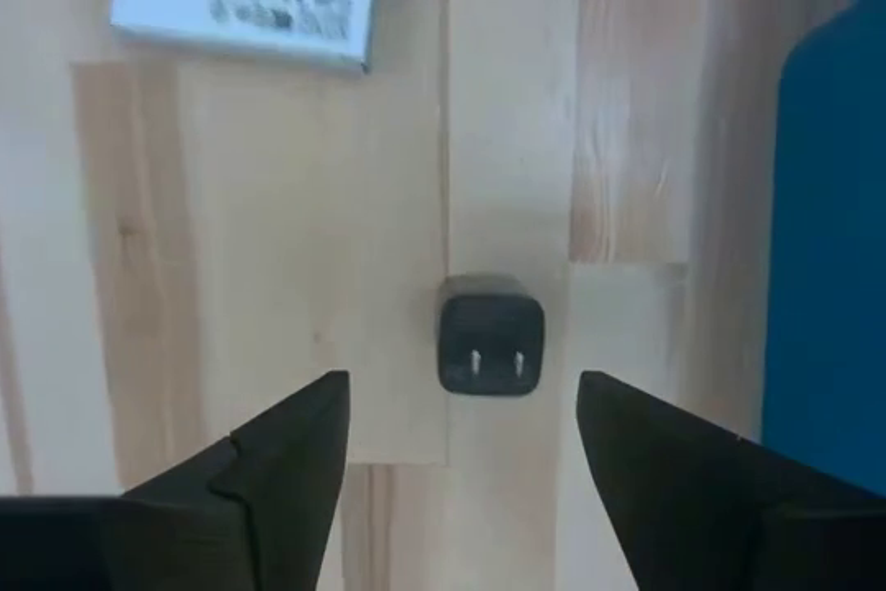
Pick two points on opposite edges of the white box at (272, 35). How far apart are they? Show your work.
True size ≈ 7.6 cm
Edges: (137, 35), (369, 35)
Size in the image = 369 - 137 = 232 px
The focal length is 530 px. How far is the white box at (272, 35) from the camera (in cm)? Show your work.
Distance from the camera = focal length × true size / size in the image = 530 × 7.6 / 232 = 17.4 cm
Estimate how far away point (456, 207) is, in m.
0.193
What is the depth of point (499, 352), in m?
0.159
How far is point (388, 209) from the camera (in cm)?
19.3
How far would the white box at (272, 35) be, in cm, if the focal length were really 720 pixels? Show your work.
Distance from the camera = focal length × true size / size in the image = 720 × 7.6 / 232 = 23.6 cm
